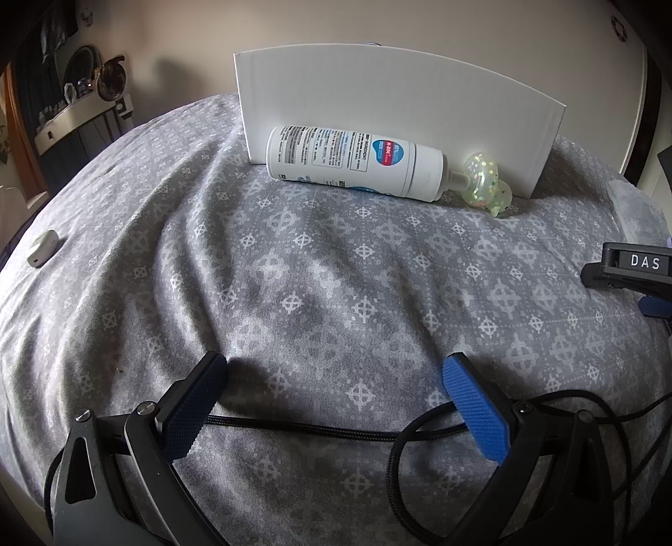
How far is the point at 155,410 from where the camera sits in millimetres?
63

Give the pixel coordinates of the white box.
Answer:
[399,113]

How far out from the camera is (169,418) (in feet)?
0.202

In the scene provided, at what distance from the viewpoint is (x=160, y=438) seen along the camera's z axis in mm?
54

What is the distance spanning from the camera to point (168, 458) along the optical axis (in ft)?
0.172

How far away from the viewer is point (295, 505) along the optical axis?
0.304 feet

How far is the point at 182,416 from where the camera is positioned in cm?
6.8

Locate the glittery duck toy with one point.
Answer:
(487,179)

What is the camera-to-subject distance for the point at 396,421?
0.397ft

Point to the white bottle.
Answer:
(357, 161)

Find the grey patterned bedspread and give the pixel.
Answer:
(293,273)

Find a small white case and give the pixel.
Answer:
(42, 248)

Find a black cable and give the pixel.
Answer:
(318,428)
